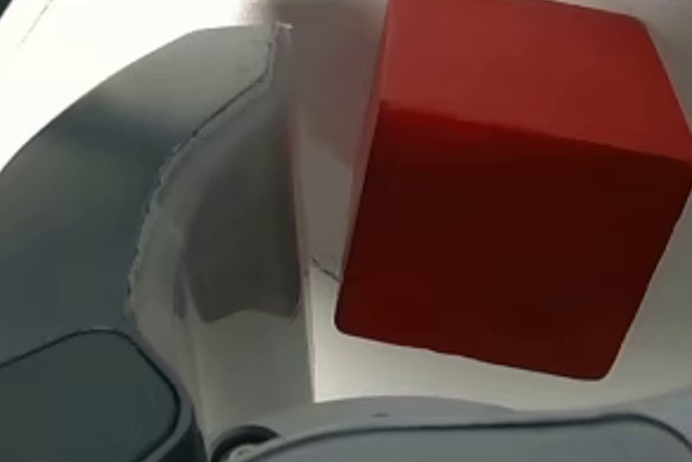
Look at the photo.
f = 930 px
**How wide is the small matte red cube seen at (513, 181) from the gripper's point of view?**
0.039 m.

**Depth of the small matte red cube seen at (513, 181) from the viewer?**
0.115 m.

